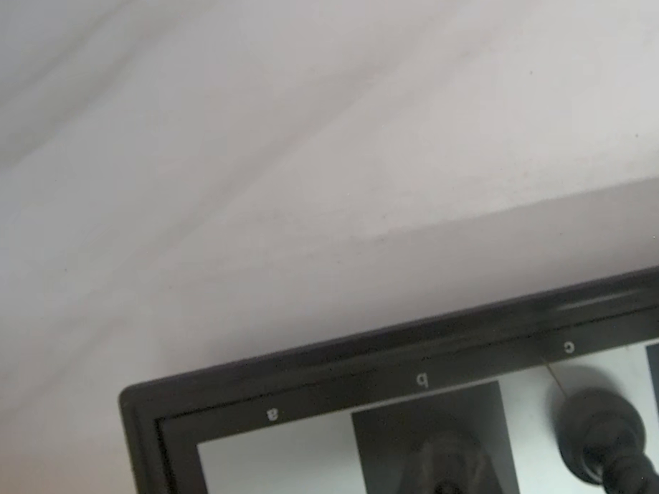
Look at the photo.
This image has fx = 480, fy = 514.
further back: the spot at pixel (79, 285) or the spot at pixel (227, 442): spot at pixel (79, 285)
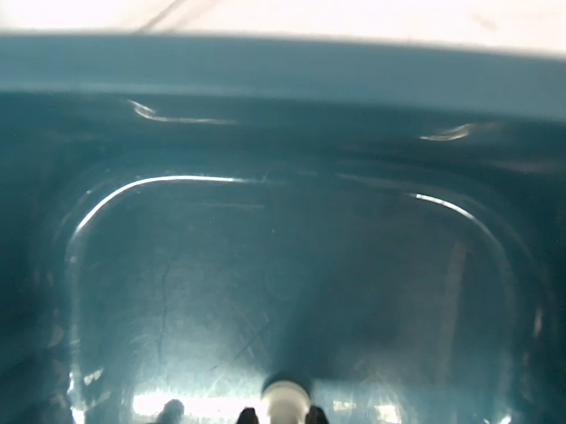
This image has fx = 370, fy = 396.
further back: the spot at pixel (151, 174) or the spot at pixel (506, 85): spot at pixel (151, 174)
